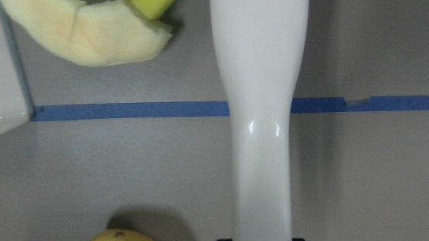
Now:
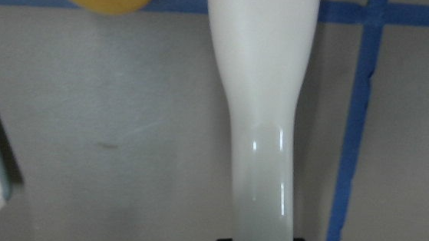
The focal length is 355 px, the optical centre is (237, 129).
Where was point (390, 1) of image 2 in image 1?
hidden
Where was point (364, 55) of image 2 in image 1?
hidden
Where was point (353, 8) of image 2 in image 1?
hidden
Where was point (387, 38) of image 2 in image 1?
hidden
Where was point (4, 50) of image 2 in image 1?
out of view
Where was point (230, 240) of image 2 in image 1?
on the gripper
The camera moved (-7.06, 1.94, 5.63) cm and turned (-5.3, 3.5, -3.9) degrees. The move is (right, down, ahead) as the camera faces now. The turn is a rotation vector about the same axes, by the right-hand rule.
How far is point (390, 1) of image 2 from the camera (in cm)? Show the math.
Match in image 1: hidden, so can't triangulate
Estimated depth ~ 16.5 cm
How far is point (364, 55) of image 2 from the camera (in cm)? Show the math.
Match in image 1: hidden, so can't triangulate
Estimated depth ~ 17.4 cm
